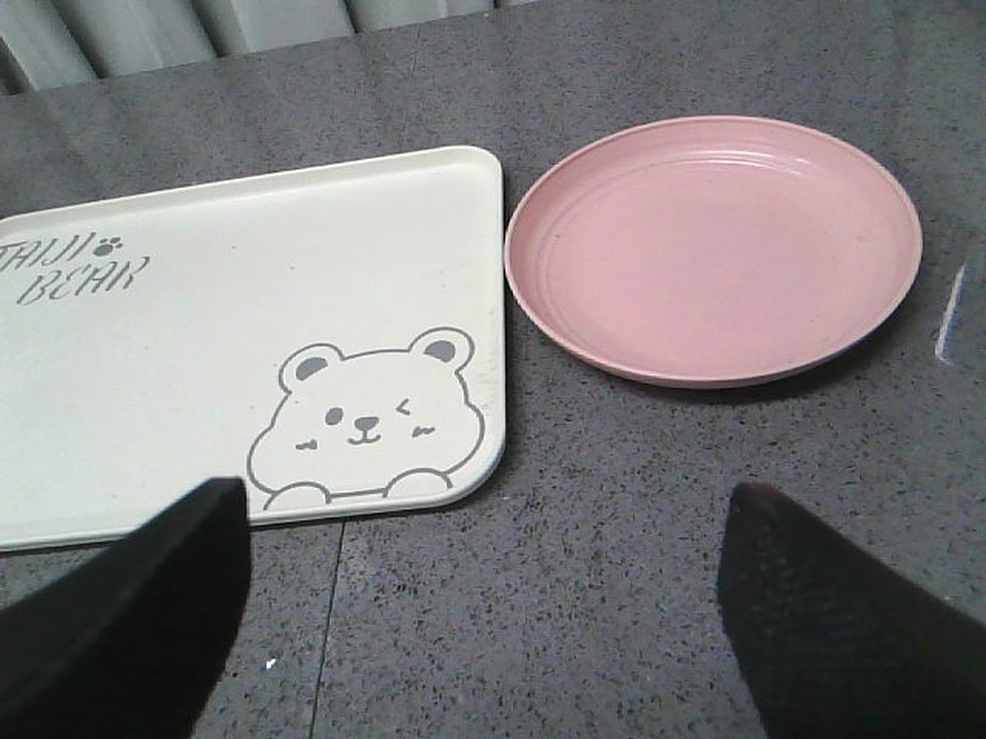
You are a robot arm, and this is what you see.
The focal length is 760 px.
gripper to the winking bear drawing: go left or go right? Reply in plain English.
Answer: Pretty sure it's left.
What's the remaining forward stroke to the winking bear drawing? Reply in plain English.
Answer: I'd say 0.234m.
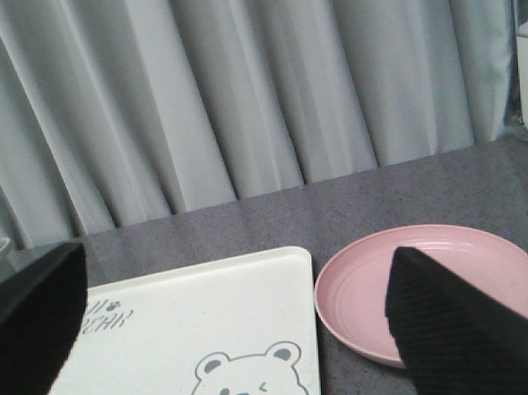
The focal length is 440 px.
gripper to the bear drawing: go left or go right? Reply in plain English.
Answer: Pretty sure it's right.
What's the remaining forward stroke to the bear drawing? Reply in plain English.
Answer: I'd say 0.208m.
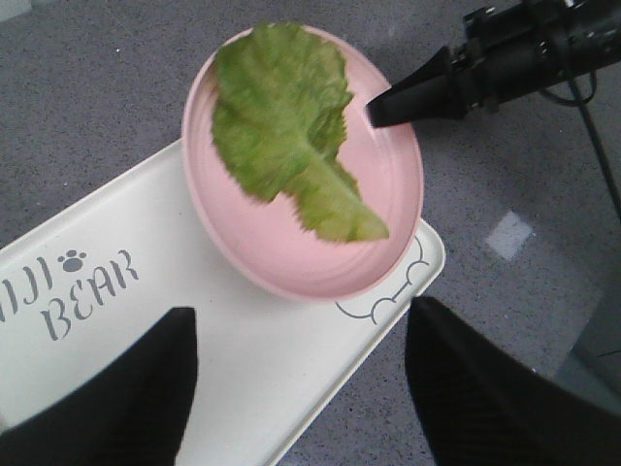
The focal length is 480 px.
gripper to the tray: go left or go right? Reply in plain English.
Answer: Pretty sure it's left.
What's the remaining forward stroke to the tray? Reply in plain English.
Answer: I'd say 0.255m.
